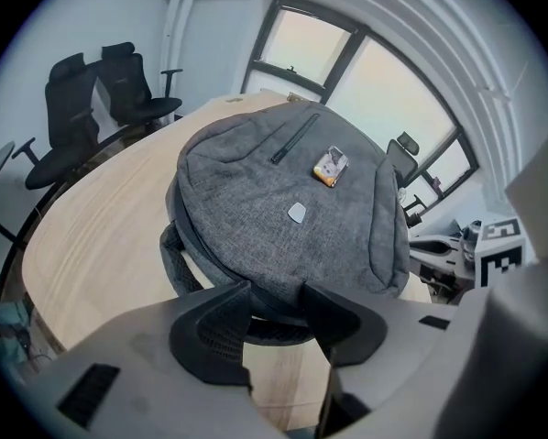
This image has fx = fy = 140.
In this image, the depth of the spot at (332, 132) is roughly 244 millimetres.
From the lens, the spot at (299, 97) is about 681 millimetres away.
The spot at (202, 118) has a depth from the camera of 260 millimetres.
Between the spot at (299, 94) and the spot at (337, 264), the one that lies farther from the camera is the spot at (299, 94).
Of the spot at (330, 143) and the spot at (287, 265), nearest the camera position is the spot at (287, 265).
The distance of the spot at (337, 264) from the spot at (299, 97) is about 980 millimetres.
